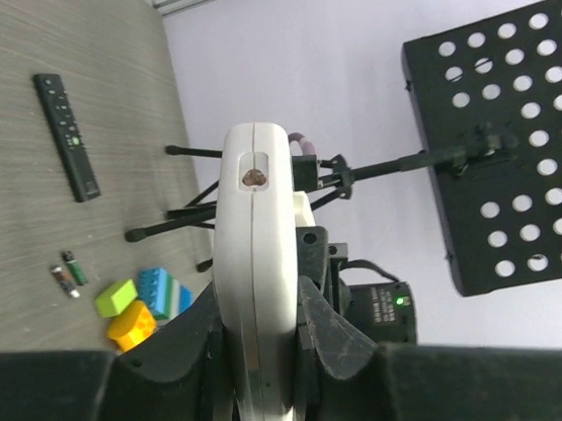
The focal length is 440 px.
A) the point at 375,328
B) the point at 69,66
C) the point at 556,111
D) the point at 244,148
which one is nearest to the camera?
the point at 244,148

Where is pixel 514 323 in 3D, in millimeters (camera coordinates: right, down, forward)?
(448, 217, 840)

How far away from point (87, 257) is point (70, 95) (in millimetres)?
207

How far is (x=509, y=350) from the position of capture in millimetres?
35

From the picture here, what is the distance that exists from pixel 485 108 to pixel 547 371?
706 mm

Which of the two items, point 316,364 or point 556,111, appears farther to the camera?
point 556,111

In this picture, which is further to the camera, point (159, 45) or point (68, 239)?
point (159, 45)

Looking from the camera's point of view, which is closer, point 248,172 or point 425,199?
point 248,172

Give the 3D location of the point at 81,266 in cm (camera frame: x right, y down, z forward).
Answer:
(-23.3, 6.6, 50.0)

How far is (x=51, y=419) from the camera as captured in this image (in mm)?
32

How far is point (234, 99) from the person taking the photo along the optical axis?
0.897 meters

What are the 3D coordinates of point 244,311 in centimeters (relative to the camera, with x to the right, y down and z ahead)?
(-0.7, 2.0, 8.4)

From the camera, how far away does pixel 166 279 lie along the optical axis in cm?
62.4

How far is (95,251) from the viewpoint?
53.2 cm

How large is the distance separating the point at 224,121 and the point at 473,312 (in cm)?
62.2

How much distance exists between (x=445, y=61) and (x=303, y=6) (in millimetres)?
323

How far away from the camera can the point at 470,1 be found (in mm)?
822

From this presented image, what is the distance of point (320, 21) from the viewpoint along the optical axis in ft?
2.833

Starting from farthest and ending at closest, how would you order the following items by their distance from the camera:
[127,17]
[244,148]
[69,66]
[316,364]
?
[127,17] → [69,66] → [244,148] → [316,364]

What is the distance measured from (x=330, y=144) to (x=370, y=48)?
0.197 m

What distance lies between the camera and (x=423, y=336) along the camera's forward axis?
0.869 m

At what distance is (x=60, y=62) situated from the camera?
1.776ft

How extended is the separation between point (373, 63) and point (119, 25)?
463 millimetres
